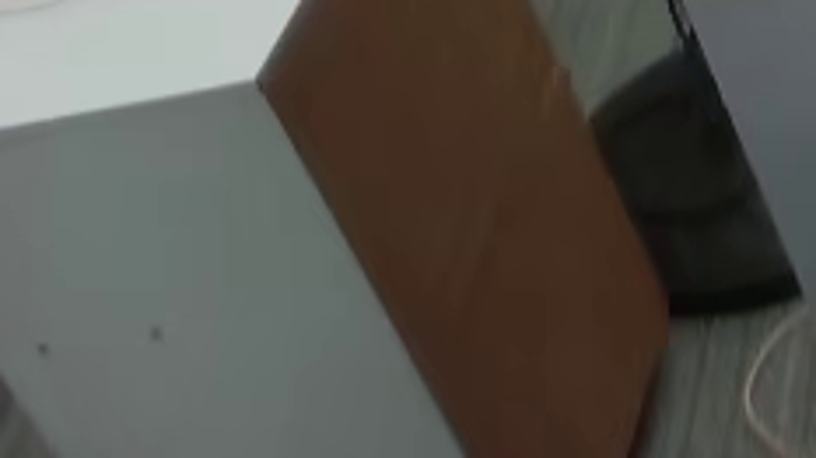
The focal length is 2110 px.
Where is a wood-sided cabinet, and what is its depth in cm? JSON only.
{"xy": [330, 232], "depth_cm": 120.0}
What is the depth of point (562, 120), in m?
1.534
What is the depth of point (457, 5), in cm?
139.6
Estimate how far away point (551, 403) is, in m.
1.435
